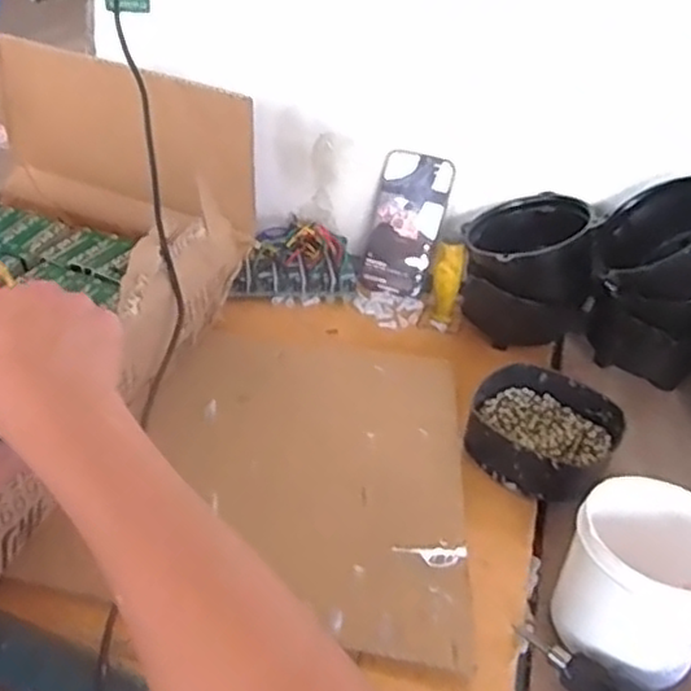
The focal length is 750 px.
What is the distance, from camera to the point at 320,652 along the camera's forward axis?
25.8 centimetres

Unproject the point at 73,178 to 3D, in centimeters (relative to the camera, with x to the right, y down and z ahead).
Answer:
(-34.8, -21.3, 90.2)

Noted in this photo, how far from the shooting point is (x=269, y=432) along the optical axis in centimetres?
66.0

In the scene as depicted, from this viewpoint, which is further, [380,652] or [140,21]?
[140,21]

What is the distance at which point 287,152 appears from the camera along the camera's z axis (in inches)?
36.47

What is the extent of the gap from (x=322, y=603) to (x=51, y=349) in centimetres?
27.9

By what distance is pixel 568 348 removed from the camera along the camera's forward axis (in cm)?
87.0

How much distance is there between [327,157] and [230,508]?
0.488 m

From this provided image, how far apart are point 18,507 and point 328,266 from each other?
49.6 cm

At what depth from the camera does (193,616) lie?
10.99 inches

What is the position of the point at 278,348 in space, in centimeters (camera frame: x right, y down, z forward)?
(-7.4, 0.2, 77.4)

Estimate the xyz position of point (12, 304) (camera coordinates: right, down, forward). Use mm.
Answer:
(-184, -23, 390)

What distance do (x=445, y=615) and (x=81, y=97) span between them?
672 mm

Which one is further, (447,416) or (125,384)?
(447,416)

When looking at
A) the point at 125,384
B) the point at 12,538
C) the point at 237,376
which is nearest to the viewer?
the point at 12,538

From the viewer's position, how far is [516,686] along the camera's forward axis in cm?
54.1

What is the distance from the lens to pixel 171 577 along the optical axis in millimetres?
291

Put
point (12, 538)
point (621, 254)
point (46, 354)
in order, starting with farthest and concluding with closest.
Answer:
point (621, 254) → point (12, 538) → point (46, 354)

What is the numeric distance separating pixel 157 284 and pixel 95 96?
1.144 feet

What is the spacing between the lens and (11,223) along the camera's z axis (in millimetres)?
765

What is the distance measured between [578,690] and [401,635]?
0.113 metres

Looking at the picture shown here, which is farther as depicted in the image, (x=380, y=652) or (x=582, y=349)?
(x=582, y=349)

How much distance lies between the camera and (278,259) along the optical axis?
0.897 meters
